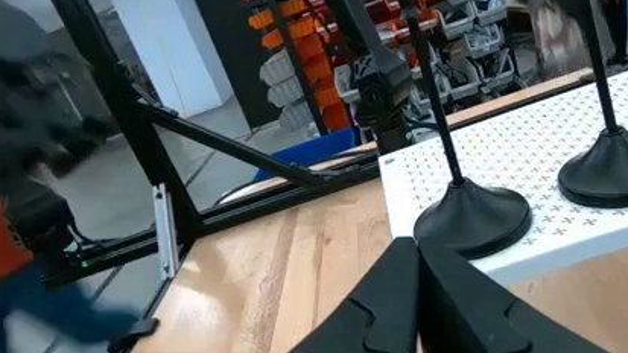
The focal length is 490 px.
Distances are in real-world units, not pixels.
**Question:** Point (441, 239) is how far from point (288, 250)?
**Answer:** Around 417 millimetres.

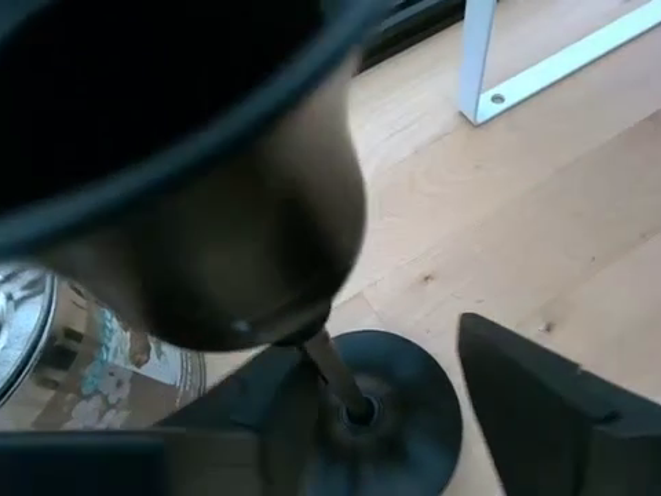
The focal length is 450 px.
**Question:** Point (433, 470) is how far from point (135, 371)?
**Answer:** Around 105 millimetres.

